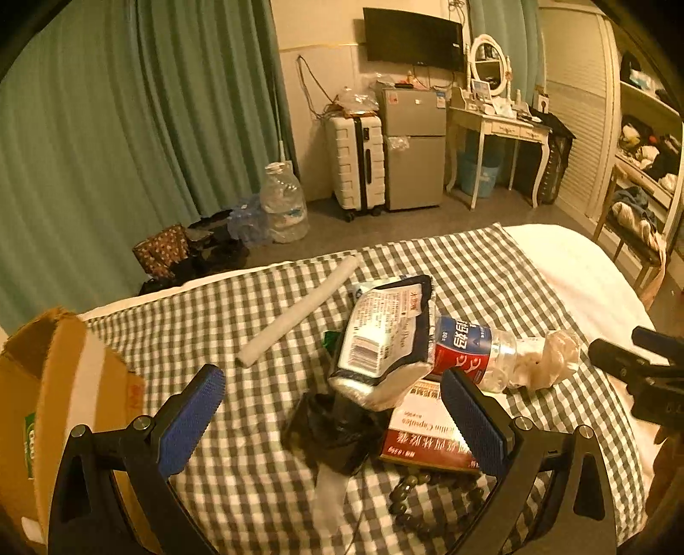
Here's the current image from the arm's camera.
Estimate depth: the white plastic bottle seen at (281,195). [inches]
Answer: 48.8
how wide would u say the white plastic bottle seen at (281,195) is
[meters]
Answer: 0.227
